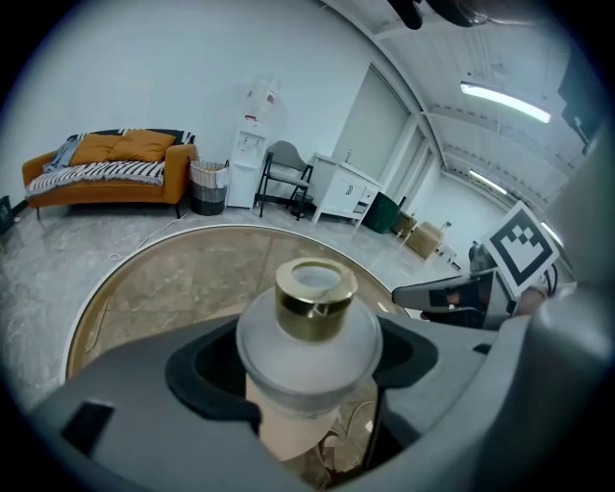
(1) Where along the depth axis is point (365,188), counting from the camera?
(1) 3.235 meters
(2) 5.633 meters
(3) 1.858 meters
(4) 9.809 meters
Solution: 3
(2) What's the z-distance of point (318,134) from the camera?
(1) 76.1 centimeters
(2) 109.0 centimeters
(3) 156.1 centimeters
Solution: 3
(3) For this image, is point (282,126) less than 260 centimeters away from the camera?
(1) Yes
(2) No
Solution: 1
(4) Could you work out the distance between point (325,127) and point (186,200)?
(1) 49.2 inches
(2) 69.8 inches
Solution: 2
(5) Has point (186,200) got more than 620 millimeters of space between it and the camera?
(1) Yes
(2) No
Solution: 1
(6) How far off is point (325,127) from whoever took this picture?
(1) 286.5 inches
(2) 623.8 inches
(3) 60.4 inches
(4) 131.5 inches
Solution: 3
